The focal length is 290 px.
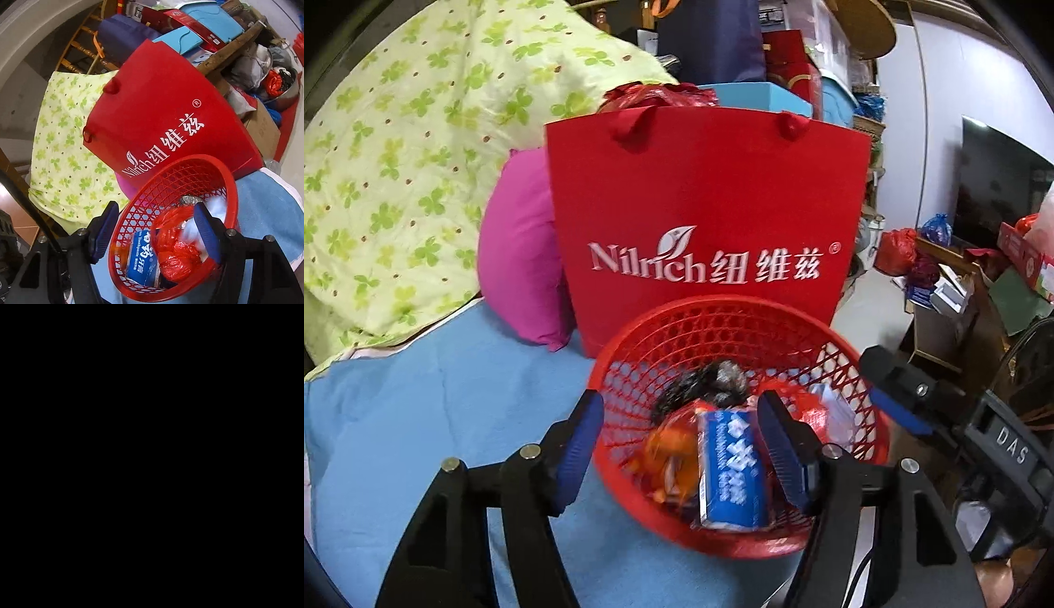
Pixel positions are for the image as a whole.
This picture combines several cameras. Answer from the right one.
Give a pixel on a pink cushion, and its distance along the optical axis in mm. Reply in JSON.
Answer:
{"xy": [519, 263], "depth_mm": 400}

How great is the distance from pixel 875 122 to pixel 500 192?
157.4 cm

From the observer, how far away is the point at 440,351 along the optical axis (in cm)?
45.8

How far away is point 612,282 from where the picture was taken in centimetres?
32.1

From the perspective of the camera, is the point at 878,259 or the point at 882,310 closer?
the point at 882,310

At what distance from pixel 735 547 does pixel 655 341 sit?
0.659 ft

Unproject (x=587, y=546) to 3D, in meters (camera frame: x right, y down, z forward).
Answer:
(-0.089, 0.219, 0.204)

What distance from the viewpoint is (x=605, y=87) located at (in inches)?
16.39

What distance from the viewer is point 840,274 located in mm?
304

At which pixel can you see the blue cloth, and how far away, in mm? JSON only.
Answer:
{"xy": [445, 421], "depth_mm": 313}

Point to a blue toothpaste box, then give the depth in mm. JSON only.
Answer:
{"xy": [734, 473], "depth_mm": 165}

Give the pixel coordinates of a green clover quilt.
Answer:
(398, 164)

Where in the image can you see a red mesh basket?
(726, 322)

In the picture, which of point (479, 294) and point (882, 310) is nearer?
point (479, 294)

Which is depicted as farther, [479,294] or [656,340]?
[479,294]

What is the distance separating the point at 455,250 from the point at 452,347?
0.394 m

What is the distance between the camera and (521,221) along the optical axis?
1.283 ft

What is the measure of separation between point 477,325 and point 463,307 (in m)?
0.219

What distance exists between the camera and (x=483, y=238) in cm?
48.9

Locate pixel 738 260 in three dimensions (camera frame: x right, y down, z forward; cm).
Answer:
(5.9, -5.9, 27.5)

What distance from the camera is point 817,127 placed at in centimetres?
19.2

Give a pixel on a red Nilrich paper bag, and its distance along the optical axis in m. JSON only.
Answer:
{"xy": [703, 210], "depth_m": 0.244}

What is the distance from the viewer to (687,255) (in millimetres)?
275
